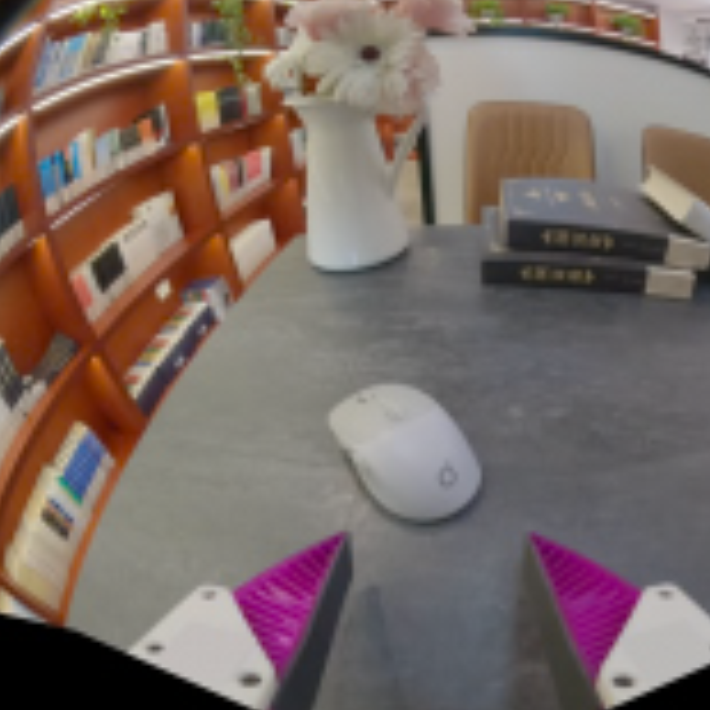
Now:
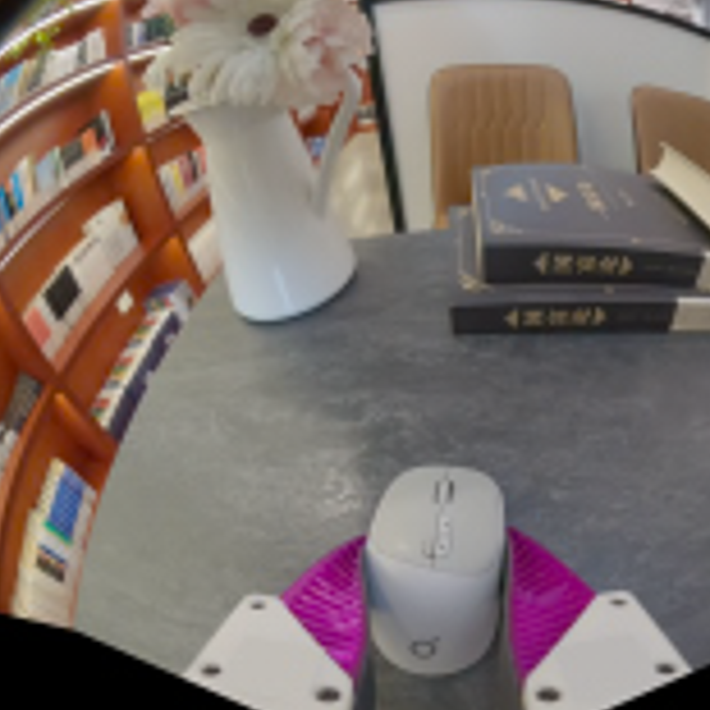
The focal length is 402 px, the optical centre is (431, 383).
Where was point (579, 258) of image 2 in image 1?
[574, 234]
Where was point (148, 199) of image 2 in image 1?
[197, 195]
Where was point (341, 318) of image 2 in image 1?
[397, 272]
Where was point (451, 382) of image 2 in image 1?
[479, 309]
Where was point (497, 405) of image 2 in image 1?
[511, 323]
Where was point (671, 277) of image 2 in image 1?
[644, 253]
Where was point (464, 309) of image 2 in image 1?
[492, 263]
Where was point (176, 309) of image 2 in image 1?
[212, 303]
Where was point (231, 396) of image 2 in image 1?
[308, 313]
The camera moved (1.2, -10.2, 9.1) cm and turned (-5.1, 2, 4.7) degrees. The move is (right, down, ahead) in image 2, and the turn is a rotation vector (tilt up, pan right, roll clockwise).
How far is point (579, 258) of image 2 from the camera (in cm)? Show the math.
In image 1: (574, 234)
Lens distortion: too large to triangulate
Depth by eye ≈ 26.0 cm
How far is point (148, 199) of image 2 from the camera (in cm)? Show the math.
In image 1: (197, 195)
Lens distortion: too large to triangulate
Depth by eye ≈ 113.6 cm
